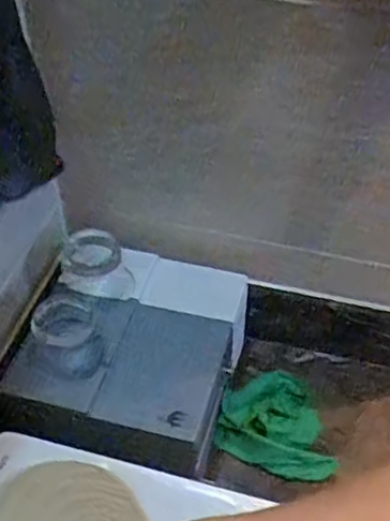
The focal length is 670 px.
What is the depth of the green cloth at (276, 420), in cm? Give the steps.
Edge pixels: (215, 429), (321, 429)
True span ≈ 13.2 cm
Apparent span = 321 - 215 = 106 px
Distance from the camera = focal length × true span / apparent span = 670 × 13.2 / 106 = 83.4 cm
